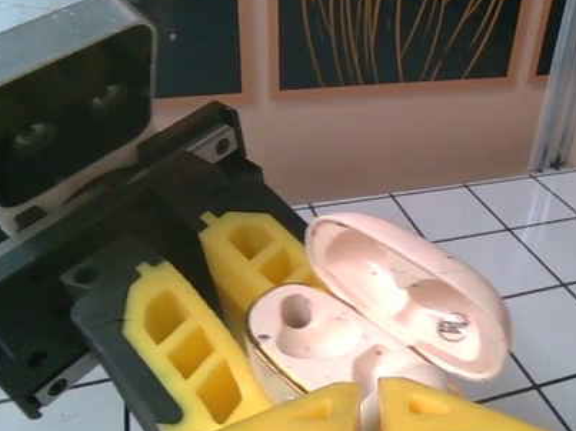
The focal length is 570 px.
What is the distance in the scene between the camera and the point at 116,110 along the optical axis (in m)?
0.133

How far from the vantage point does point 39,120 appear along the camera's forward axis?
0.116 meters

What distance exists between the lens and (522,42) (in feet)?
2.287

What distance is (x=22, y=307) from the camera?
0.521 feet

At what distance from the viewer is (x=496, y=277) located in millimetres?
538

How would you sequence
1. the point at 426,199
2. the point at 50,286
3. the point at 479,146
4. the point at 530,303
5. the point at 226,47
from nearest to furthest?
1. the point at 50,286
2. the point at 530,303
3. the point at 226,47
4. the point at 426,199
5. the point at 479,146

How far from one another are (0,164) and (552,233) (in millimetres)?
595

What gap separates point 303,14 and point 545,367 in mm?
435

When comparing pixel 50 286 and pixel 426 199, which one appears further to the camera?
pixel 426 199

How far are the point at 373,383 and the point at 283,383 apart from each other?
1.9cm

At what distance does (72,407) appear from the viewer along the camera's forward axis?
16.76 inches

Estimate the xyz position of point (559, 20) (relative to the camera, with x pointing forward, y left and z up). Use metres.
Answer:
(0.692, -0.353, 0.255)

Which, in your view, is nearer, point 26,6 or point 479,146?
point 26,6

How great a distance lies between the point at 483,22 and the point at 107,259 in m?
0.643

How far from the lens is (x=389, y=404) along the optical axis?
78 mm

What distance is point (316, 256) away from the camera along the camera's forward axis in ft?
0.447

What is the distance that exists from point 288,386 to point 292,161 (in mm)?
600

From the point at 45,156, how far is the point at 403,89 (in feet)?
2.026

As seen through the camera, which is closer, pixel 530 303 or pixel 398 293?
pixel 398 293

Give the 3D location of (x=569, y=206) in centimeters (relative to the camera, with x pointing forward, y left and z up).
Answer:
(64.8, -34.0, 1.1)

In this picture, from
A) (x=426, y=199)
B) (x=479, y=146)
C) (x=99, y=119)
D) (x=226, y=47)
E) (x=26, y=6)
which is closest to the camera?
(x=26, y=6)

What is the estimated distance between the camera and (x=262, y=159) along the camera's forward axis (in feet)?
2.298

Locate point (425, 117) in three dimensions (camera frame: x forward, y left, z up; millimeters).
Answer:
(723, -180, 128)
